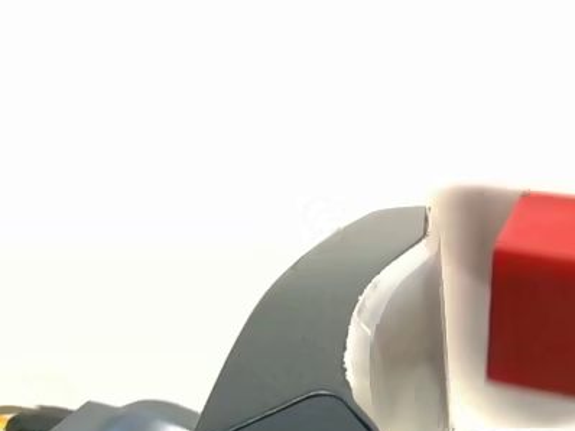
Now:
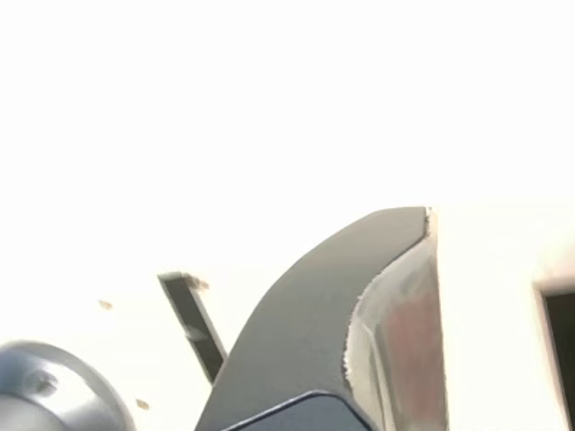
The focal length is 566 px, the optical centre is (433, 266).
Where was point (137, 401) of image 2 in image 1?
out of view
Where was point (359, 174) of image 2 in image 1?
out of view
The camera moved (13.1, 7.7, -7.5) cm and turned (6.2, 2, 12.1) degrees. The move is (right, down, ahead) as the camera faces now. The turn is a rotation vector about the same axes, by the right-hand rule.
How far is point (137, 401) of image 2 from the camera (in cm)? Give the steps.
In image 1: out of view, so can't triangulate
Estimated depth ~ 33.5 cm
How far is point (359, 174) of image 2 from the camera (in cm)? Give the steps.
In image 1: out of view, so can't triangulate
Estimated depth ~ 25.0 cm
